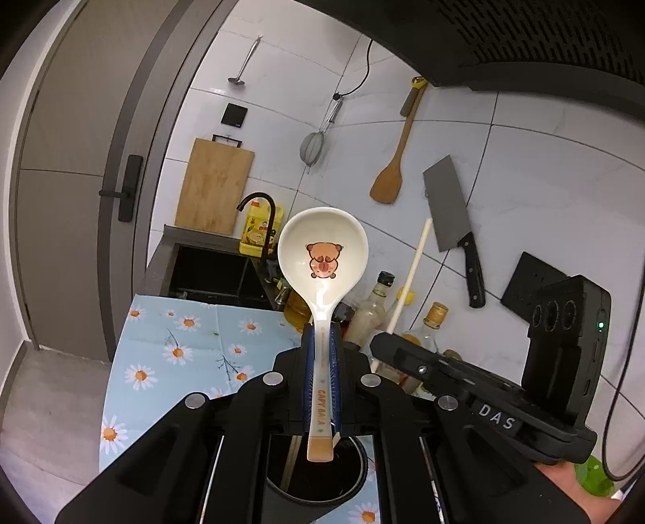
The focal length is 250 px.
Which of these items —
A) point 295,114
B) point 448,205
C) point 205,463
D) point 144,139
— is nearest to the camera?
point 205,463

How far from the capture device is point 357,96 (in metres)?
0.781

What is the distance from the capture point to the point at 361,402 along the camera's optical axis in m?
0.071

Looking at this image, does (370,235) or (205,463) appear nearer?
(205,463)

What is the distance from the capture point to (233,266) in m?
0.997

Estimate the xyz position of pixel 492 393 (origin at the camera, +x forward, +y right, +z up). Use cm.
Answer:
(9.2, 8.7, -6.6)

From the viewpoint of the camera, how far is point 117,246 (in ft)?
2.709

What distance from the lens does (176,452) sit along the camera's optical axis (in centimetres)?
4.2

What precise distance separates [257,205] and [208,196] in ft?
0.695

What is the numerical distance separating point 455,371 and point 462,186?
0.399 metres

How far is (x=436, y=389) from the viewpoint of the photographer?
0.384 feet

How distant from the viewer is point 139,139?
2.329 ft

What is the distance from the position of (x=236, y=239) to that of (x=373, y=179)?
0.661 metres

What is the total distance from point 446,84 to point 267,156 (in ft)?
2.461

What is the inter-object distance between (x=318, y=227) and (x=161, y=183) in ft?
3.215

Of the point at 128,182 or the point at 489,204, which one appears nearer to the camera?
the point at 489,204

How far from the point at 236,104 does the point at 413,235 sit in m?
0.843

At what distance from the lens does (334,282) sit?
139 mm

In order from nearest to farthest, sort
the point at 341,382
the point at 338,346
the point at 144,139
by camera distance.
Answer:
the point at 341,382 → the point at 338,346 → the point at 144,139

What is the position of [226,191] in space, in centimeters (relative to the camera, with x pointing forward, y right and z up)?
(93.5, -38.7, 28.8)

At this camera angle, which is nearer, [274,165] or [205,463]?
[205,463]

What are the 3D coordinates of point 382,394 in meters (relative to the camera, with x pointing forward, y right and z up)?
(0.070, 0.019, -0.042)

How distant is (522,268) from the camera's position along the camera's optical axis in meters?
0.286
